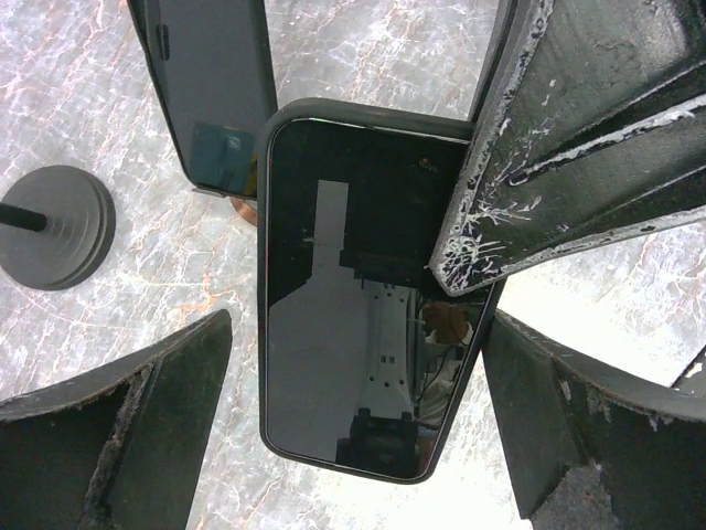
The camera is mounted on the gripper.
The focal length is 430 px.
Euclidean the surface at (156, 424)–the surface at (591, 301): 29.9cm
Euclidean the surface at (457, 103)–the surface at (682, 414): 32.3cm
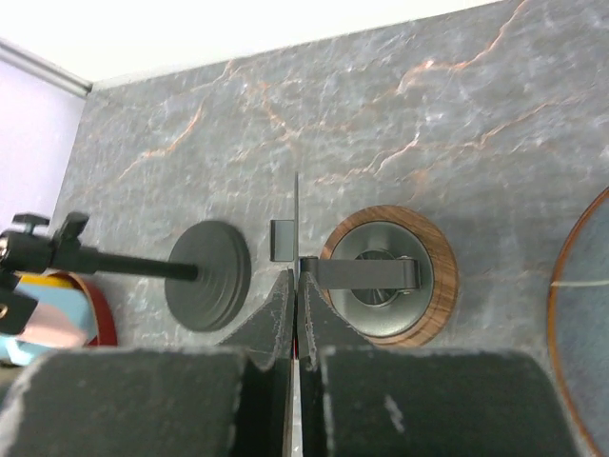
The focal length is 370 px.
Euclidean the surface at (540, 88)–the surface at (198, 302): 32.4cm
Euclidean the surface at (59, 208)–the surface at (244, 286): 46.5cm
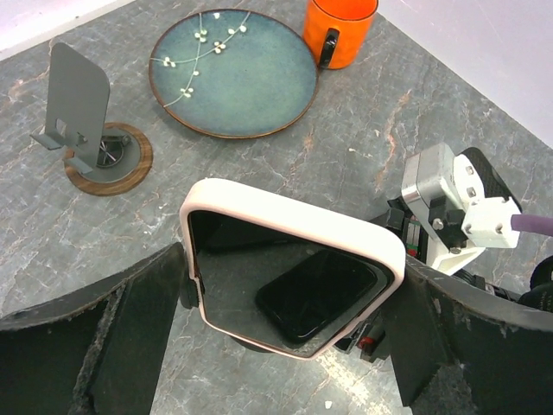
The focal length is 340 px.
Euclidean the surface at (72, 202)–the surface at (475, 364): 39.5cm
Euclidean the surface at (167, 41)–the surface at (457, 205): 41.3cm
